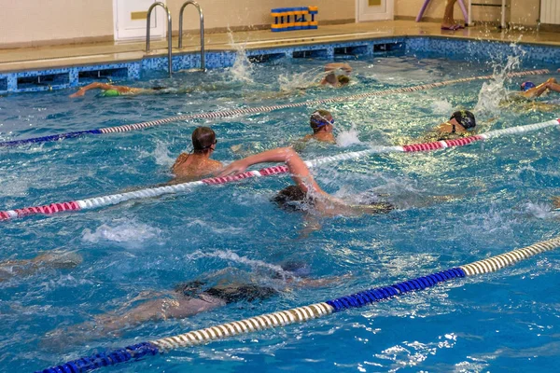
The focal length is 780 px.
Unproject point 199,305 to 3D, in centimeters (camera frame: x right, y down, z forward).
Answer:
(-39, 57, 373)

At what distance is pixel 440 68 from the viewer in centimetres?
1170

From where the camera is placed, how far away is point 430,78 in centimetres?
1073

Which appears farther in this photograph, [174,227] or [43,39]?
[43,39]

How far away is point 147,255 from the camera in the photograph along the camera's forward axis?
4.55 meters

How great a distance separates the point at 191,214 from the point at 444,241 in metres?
1.70

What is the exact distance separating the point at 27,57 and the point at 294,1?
6.22 metres

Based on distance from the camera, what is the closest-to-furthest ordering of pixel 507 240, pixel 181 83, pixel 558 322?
pixel 558 322 < pixel 507 240 < pixel 181 83

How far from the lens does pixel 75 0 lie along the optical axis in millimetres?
12891

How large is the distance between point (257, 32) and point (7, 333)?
11716 millimetres

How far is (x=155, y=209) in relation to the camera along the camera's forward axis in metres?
5.31

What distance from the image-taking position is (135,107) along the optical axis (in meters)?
8.84

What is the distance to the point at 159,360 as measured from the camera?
3293 millimetres

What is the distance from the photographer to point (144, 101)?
9.24 m

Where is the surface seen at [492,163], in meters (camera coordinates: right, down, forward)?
(1.75, -0.19, 6.43)

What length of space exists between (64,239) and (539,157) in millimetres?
3960

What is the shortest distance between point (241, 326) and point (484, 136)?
169 inches

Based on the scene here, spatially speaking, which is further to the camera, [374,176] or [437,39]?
[437,39]

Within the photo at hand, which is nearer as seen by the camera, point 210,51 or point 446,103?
point 446,103

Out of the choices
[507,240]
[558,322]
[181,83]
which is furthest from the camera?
[181,83]

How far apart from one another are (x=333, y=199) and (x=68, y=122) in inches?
157

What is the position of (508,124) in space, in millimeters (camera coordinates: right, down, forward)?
(2261, -615, 7723)

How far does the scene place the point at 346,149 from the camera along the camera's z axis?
6.84 metres
